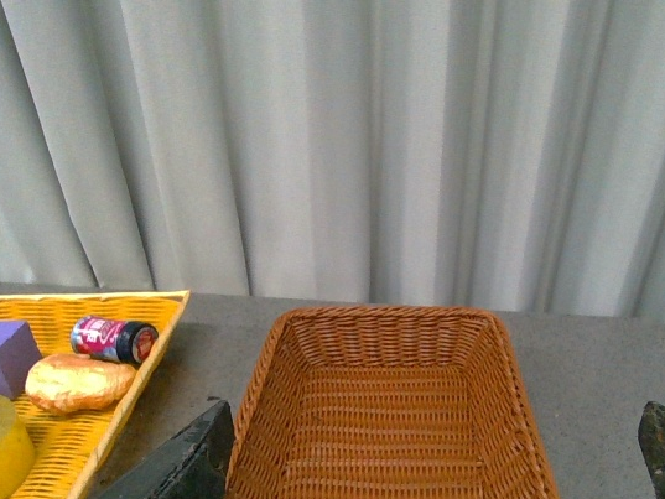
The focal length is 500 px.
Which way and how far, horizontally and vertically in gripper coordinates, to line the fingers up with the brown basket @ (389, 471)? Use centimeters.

Left: 0.6 cm, then down: 26.6 cm

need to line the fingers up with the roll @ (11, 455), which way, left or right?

Left

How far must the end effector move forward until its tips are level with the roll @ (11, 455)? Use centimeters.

20.9 cm

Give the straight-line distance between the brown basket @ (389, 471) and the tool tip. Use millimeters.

344 mm

